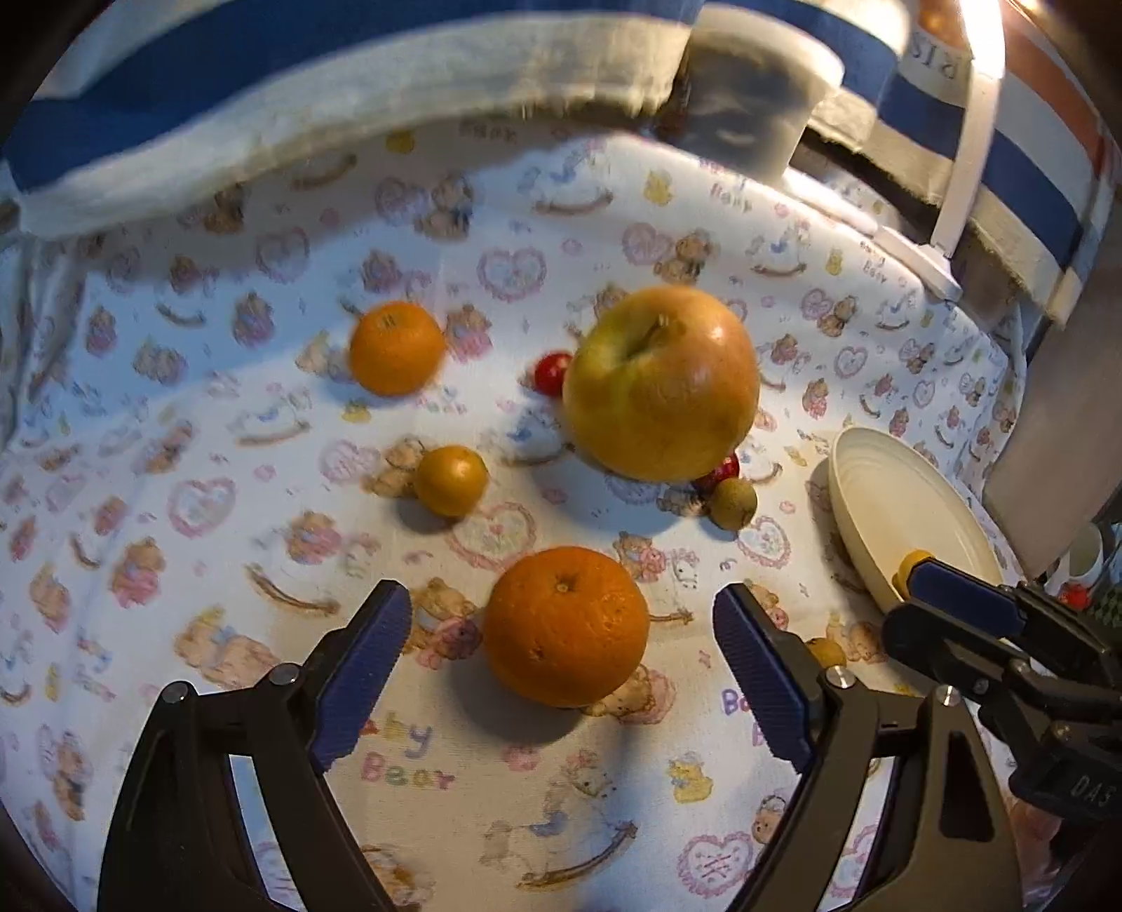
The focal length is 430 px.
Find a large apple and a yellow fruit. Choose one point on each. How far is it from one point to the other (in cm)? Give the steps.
Large apple: at (660, 393), depth ≈ 14.9 cm
Yellow fruit: at (449, 483), depth ≈ 15.5 cm
Gap in the image plane ≈ 8.2 cm
Depth gap = 15.5 − 14.9 = 0.6 cm
Total distance = √(gap in the image plane² + depth gap²) = √(8.2² + 0.6²) = 8.2 cm
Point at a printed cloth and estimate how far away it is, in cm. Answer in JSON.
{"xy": [204, 492], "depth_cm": 14.4}
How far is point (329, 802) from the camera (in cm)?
4.2
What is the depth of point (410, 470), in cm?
18.1
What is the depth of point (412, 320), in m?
0.195
